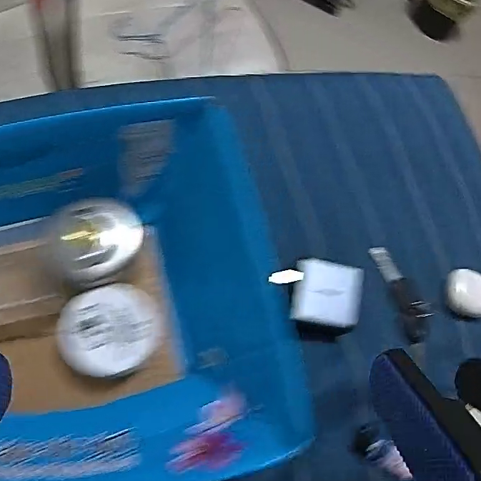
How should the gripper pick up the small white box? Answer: Grip it gently by two opposite sides so that it isn't crushed.
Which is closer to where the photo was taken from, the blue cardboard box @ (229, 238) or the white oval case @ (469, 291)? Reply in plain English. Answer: Between the blue cardboard box @ (229, 238) and the white oval case @ (469, 291), the lens is nearest to the blue cardboard box.
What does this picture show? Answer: A blue open box holding two round objects sits on a blue striped surface, with a small white box and a few other small items beside it.
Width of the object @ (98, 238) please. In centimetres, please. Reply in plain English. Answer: A gripper closing on the object @ (98, 238) needs an opening of about 7.6 cm.
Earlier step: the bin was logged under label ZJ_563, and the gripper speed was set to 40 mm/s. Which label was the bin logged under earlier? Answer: The bin was logged under label ZJ_563.
